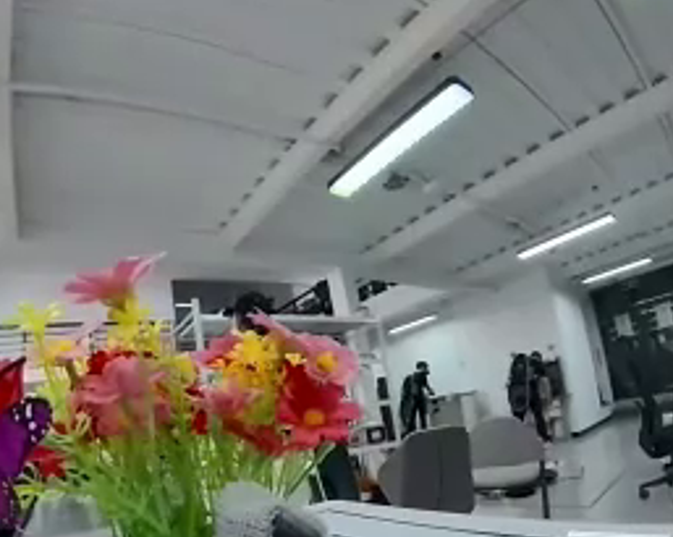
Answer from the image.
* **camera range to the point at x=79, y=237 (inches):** 129.6
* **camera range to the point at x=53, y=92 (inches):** 75.4
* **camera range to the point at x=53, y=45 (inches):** 68.8
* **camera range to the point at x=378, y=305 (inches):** 199.7
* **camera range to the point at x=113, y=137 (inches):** 98.9
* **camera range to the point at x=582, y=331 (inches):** 212.6
